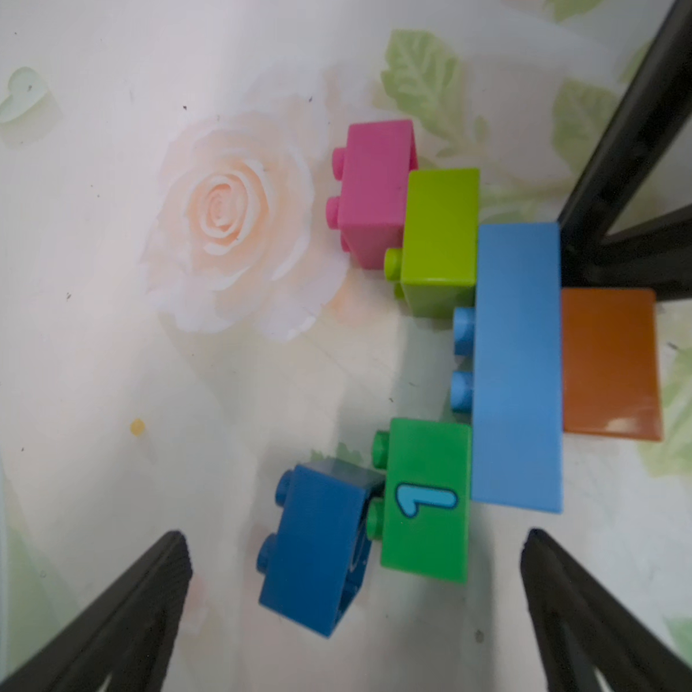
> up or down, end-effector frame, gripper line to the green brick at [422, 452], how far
Roughly 0.8 inches up.
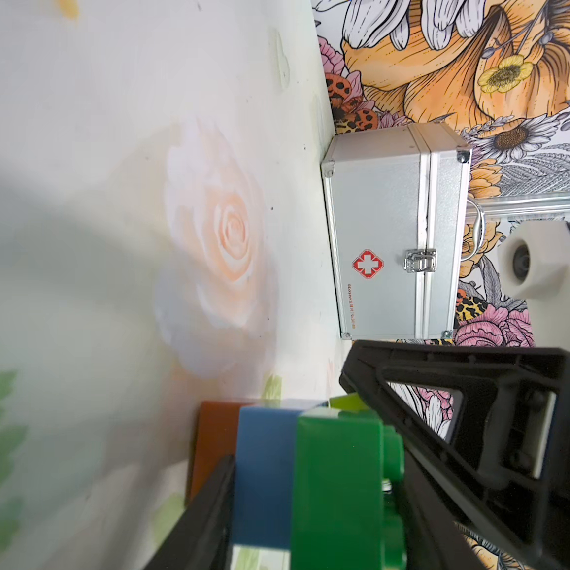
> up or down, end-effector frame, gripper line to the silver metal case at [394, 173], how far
Roughly 1.0 inches up.
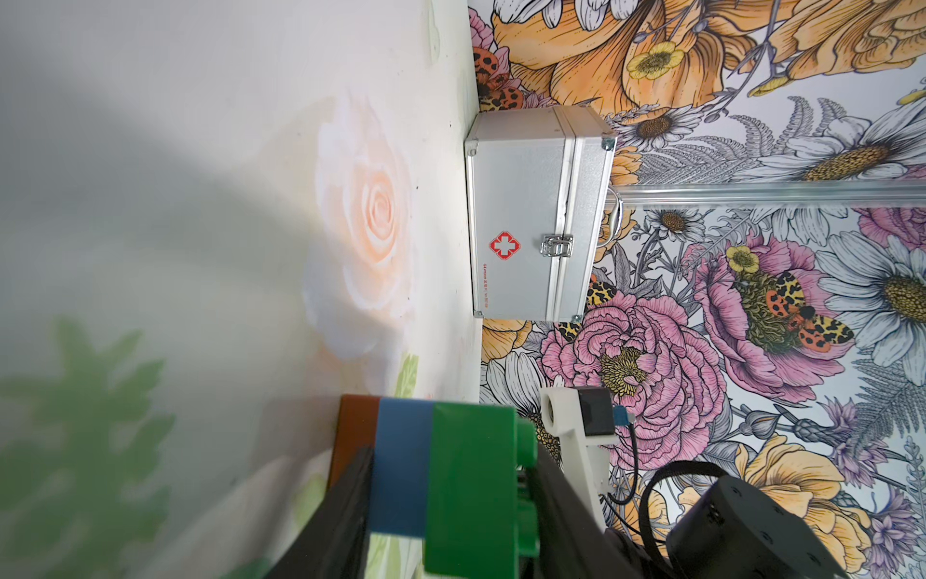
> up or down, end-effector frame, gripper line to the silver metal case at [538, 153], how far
Roughly 1.7 inches up.
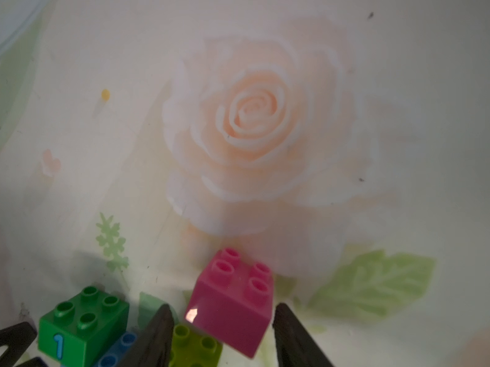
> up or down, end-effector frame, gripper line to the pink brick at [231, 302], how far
Roughly 0.6 inches up.
